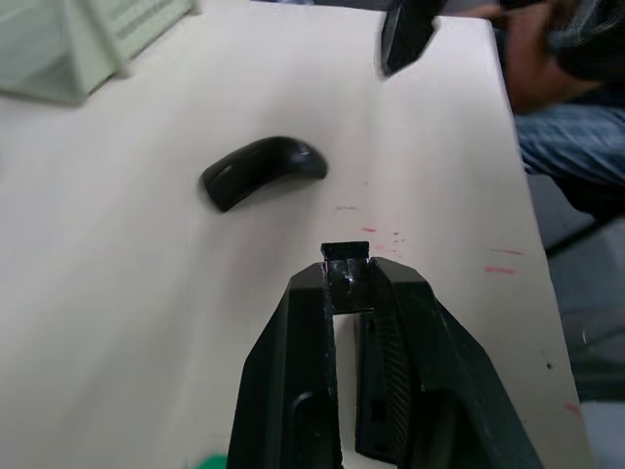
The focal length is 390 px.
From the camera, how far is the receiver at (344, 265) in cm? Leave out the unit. 9.9
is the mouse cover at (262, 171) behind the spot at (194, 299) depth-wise Yes
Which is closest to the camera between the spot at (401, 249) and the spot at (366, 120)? spot at (401, 249)
